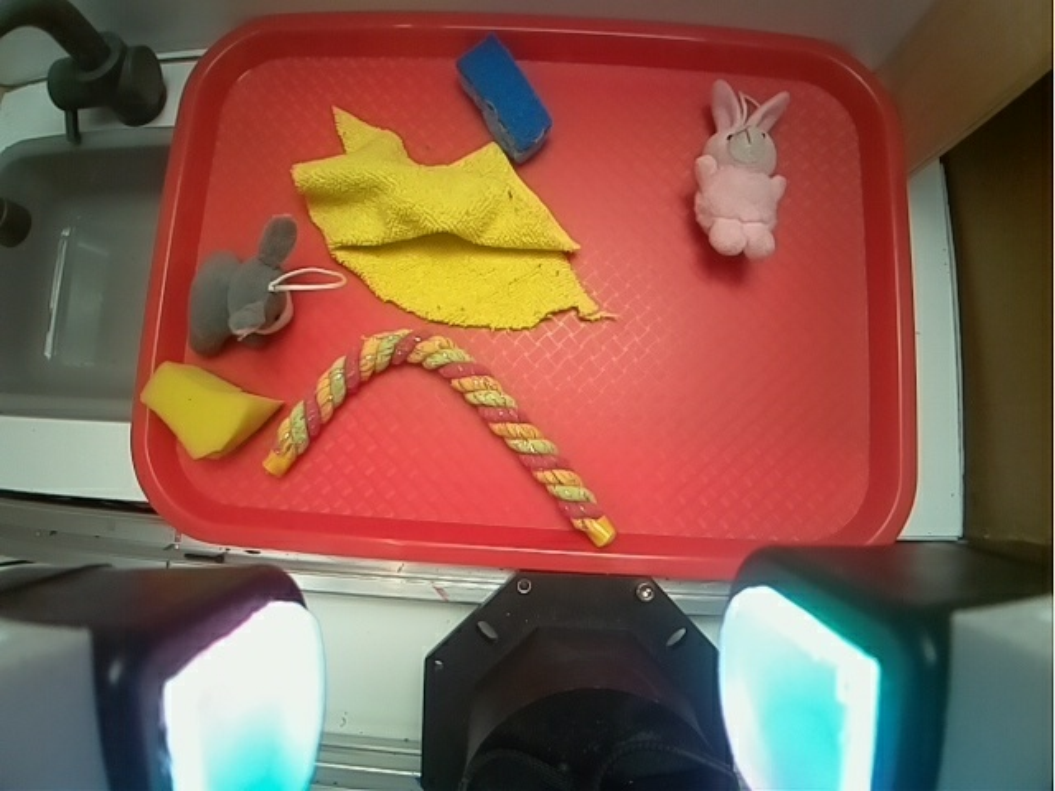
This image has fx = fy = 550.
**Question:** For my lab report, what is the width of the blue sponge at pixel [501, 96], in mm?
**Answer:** Approx. 32 millimeters.

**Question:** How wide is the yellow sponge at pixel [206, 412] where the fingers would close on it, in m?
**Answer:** Approx. 0.059 meters.

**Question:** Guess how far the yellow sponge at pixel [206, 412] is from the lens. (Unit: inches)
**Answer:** Approx. 10.9 inches.

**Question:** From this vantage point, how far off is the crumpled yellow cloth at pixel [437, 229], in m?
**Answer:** Approx. 0.288 meters.

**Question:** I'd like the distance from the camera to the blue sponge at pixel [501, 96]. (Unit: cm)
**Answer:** Approx. 30.1 centimeters.

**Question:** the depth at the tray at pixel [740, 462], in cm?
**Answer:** Approx. 29.3 centimeters.

